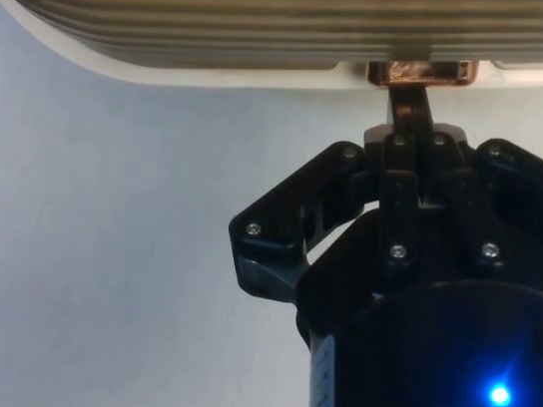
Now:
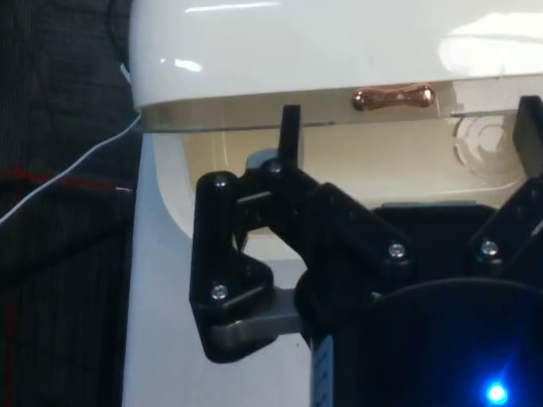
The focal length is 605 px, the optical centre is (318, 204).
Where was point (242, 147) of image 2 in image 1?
out of view
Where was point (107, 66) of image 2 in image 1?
out of view
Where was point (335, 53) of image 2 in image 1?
out of view
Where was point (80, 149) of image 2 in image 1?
out of view
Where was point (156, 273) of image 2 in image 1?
[10, 102]
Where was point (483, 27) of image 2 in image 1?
out of view
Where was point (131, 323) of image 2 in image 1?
out of view
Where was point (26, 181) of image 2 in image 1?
out of view
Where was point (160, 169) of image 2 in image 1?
out of view
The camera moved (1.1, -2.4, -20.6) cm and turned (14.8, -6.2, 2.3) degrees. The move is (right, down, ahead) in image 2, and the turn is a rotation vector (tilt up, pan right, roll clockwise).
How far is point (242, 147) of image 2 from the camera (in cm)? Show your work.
Match in image 1: out of view, so can't triangulate
Estimated depth ~ 58.8 cm
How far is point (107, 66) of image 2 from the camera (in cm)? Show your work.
Match in image 1: out of view, so can't triangulate
Estimated depth ~ 142.2 cm
